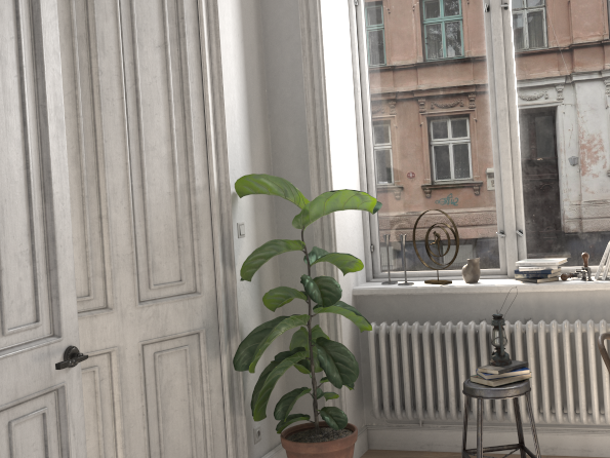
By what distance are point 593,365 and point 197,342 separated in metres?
2.02

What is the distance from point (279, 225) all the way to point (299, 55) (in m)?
0.96

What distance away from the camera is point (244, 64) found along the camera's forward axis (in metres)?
4.91

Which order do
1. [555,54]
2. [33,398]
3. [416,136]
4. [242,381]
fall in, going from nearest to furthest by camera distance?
1. [33,398]
2. [242,381]
3. [555,54]
4. [416,136]

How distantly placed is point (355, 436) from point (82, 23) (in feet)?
7.76

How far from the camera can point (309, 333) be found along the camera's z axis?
15.2 feet

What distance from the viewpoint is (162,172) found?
172 inches

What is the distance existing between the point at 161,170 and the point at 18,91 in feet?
3.65

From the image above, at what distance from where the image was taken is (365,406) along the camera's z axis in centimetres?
536

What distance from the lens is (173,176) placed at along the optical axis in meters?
4.40

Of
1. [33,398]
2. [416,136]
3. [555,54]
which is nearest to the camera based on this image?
[33,398]

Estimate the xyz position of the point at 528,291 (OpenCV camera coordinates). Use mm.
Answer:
(1210, 337, 4876)

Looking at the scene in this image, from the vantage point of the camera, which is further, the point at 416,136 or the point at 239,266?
the point at 416,136

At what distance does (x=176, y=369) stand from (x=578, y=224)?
2.34 metres

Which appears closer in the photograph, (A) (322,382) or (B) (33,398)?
(B) (33,398)

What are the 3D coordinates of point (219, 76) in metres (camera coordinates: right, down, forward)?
(-0.43, -0.76, 4.56)

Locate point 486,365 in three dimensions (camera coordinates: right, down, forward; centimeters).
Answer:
(98, 73, 488)

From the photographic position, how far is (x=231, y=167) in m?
4.72

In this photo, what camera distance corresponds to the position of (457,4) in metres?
5.20

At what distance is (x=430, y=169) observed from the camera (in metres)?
5.34

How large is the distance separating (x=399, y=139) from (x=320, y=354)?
1549 mm

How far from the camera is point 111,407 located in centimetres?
417
